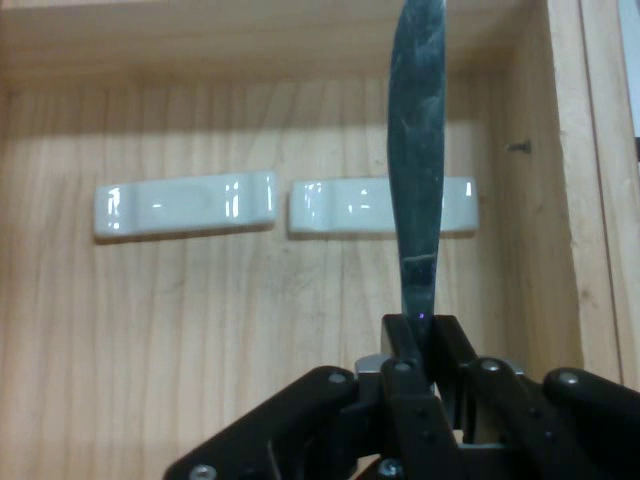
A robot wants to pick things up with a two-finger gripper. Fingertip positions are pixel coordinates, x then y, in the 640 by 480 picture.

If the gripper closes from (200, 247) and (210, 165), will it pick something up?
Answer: Yes

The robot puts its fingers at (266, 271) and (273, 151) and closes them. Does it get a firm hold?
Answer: No

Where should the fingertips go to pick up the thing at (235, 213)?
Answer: [[186, 165], [188, 249]]

